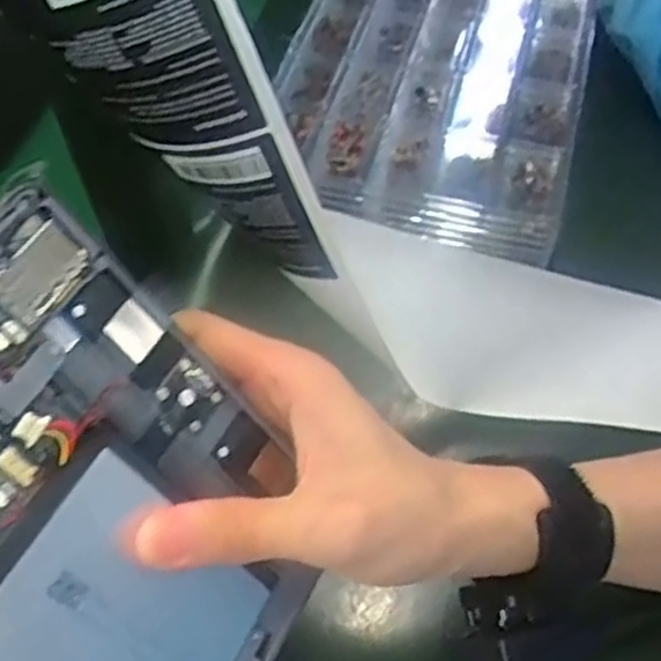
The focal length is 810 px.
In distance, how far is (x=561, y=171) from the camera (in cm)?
51.3

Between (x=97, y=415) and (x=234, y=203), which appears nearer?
(x=97, y=415)

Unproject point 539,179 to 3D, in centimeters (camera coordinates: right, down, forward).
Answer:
(13.1, -9.5, 51.1)

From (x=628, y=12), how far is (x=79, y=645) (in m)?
0.560

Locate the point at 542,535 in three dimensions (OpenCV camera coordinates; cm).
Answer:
(8.1, 7.8, 31.0)

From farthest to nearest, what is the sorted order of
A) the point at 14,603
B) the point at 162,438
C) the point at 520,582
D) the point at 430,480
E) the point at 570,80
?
the point at 570,80, the point at 520,582, the point at 430,480, the point at 162,438, the point at 14,603

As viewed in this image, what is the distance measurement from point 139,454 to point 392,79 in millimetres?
393

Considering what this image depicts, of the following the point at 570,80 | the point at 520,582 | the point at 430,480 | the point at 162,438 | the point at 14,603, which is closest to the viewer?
the point at 14,603

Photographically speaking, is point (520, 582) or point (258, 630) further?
point (520, 582)

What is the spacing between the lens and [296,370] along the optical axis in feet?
0.932

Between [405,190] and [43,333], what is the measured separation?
0.334 m

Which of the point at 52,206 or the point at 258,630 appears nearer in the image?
the point at 52,206

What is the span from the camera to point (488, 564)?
310mm

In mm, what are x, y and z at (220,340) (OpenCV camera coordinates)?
(-39, 3, 287)

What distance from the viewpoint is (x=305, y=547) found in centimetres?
25.1

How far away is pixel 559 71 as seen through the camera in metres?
0.560

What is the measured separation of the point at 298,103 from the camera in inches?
21.94

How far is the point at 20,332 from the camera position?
0.225 metres

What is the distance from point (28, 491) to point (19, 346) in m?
0.041

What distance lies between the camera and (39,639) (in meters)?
0.225

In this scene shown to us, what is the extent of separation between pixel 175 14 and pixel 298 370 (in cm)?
12.4

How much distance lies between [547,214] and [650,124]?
0.153 metres

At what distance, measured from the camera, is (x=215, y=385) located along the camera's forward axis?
26.7 cm
